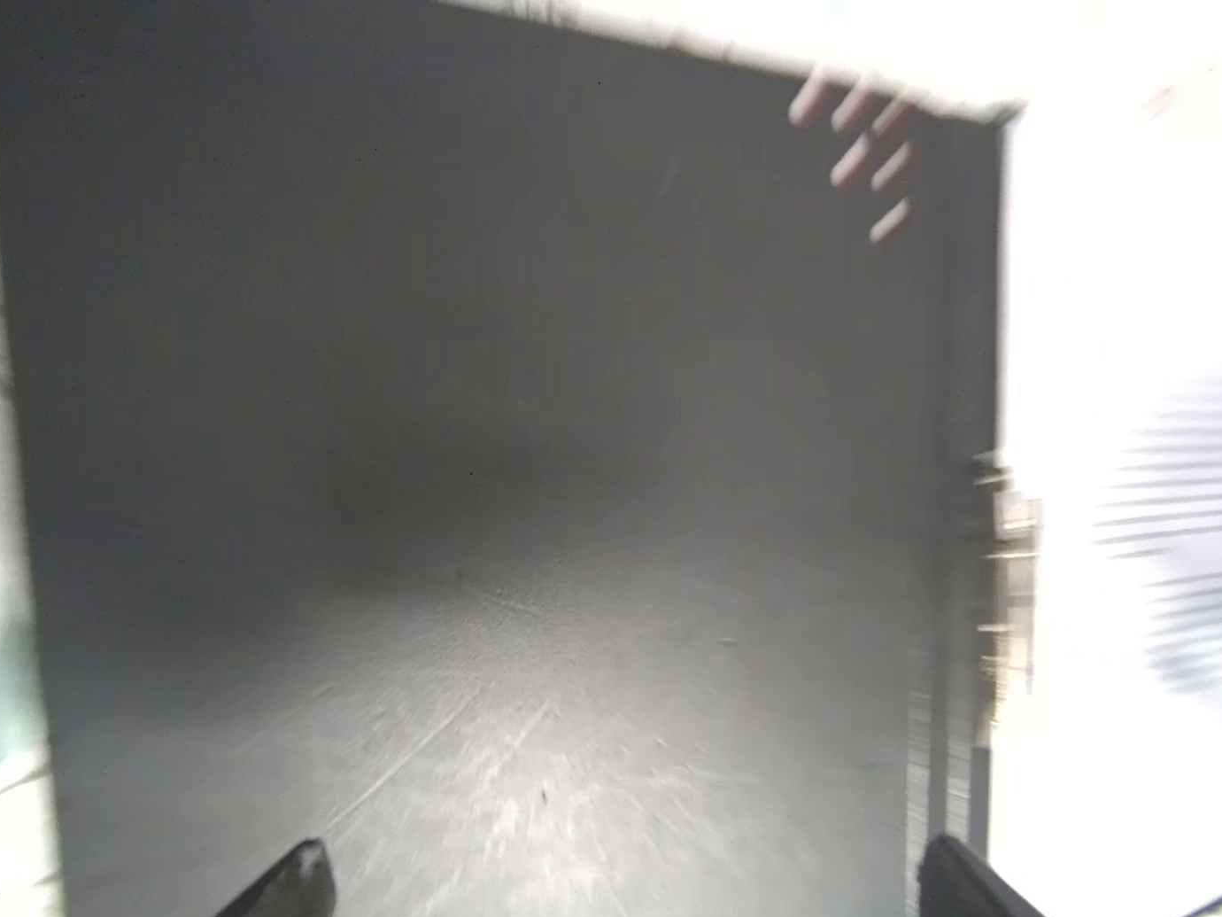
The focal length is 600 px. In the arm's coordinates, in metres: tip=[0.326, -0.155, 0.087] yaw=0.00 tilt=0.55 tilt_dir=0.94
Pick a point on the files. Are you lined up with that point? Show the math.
Files: pixel (1210, 516)
Going straight down, the gripper lands at: (529, 728)
Gap right in the image ≈ 0.302 m
Gap up in the image ≈ 0.052 m
Image right, in the arm's axes = (cos(yaw), sin(yaw)) = (cos(0.00), sin(0.00)) = (1.000, 0.000)
Image up, in the arm's axes = (-sin(yaw), cos(yaw)) = (0.000, 1.000)
Move = gap right × image right + gap up × image up = 0.302 × (1.000, 0.000) + 0.052 × (0.000, 1.000) = (0.302, 0.052) m
Goal = tip + move = (0.326, -0.155) + (0.302, 0.052) = (0.628, -0.103) m
Distance to move = √(0.302² + 0.052²) = 0.306 m
Lined up (within 0.02 m)? 0.306 ≥ 0.02, so no
